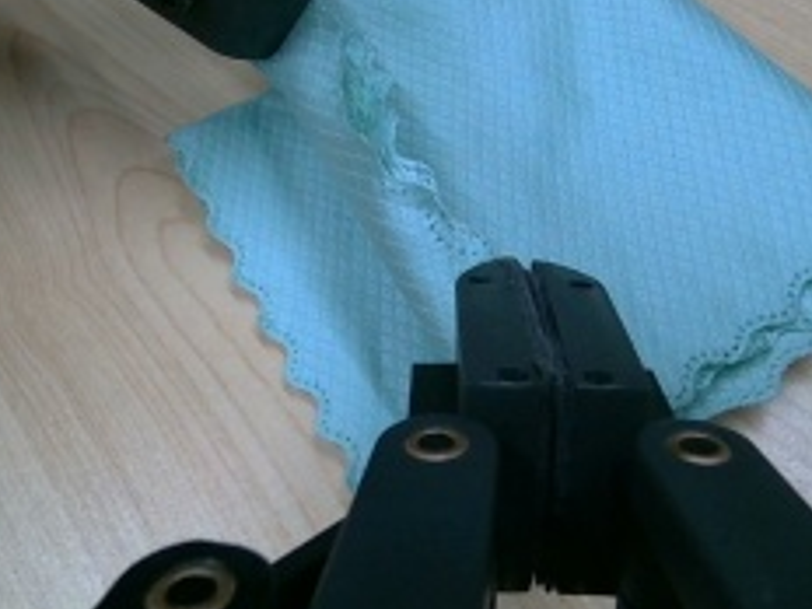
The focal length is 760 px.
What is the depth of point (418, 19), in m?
0.18
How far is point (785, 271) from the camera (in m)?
0.13
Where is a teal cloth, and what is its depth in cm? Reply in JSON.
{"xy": [519, 110], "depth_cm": 16.2}
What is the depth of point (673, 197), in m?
0.15
